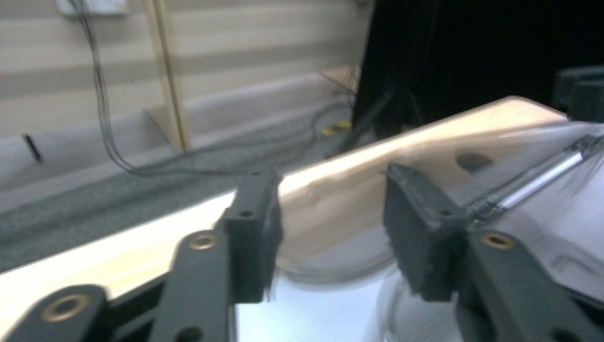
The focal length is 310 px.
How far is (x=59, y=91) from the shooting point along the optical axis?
0.979 metres

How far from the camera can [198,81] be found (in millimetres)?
1262

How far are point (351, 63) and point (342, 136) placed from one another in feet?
1.324

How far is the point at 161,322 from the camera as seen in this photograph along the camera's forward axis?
50mm

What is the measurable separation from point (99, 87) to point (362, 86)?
994mm

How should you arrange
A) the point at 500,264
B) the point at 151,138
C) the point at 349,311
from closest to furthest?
the point at 500,264, the point at 349,311, the point at 151,138

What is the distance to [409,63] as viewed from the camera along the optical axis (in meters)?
1.280

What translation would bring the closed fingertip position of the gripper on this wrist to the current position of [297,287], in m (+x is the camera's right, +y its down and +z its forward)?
(-0.013, 0.062, 0.073)

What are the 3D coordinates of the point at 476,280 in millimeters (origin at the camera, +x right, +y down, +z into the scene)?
(35, 22, 63)

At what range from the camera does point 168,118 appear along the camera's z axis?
50.83 inches

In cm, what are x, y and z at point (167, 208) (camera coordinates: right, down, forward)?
(-50.0, 13.8, 114.0)

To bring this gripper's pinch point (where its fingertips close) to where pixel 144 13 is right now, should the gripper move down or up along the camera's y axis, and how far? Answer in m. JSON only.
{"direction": "up", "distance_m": 0.524}

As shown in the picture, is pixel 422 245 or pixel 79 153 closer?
pixel 422 245

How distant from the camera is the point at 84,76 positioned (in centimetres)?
99.2

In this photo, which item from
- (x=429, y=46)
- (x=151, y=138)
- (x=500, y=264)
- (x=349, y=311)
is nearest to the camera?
(x=500, y=264)

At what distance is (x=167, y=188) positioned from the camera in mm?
1216

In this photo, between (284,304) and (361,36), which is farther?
(361,36)

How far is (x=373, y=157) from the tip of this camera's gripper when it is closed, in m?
0.235

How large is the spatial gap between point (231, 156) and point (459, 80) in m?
1.061

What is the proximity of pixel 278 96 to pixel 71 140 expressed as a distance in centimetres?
109.9

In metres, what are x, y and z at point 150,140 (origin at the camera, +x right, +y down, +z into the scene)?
(-0.713, -0.145, 1.441)

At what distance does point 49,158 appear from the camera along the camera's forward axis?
128.1 cm

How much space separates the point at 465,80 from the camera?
1.314 m

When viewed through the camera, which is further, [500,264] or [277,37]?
[277,37]

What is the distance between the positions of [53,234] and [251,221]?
125.8cm

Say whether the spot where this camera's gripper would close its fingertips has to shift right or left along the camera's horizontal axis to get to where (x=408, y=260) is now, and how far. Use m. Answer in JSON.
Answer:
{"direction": "right", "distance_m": 0.018}

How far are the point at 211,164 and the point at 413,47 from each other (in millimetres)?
975
